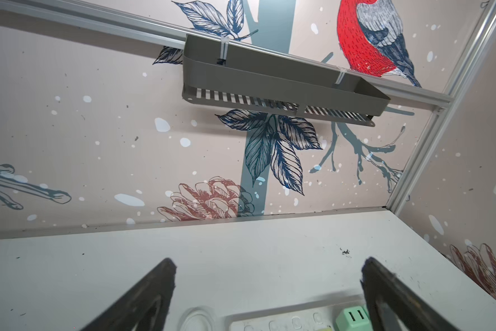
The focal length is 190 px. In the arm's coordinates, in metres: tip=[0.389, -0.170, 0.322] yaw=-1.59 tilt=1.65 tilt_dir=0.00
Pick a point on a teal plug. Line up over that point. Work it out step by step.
Teal plug: at (351, 321)
Spot straight below the gripper: below the picture
Offset right in the picture ≈ 0.182 m
Offset up in the picture ≈ 0.120 m
Picture right, in the arm's axes = (cos(yaw), sin(yaw)) = (cos(-1.59), sin(-1.59)) = (-0.019, -1.000)
Picture up, in the arm's axes = (-sin(yaw), cos(yaw)) = (1.000, -0.019)
Move = offset right × picture right + offset up × picture up = 0.182 × (-0.019, -1.000) + 0.120 × (1.000, -0.019) = (0.117, -0.184) m
Goal = tip + move = (0.389, -0.170) + (0.117, -0.184) = (0.506, -0.354) m
Distance to move = √(0.117² + (-0.184)²) = 0.218 m
Lined up already (within 0.02 m)? 0.218 ≥ 0.02, so no
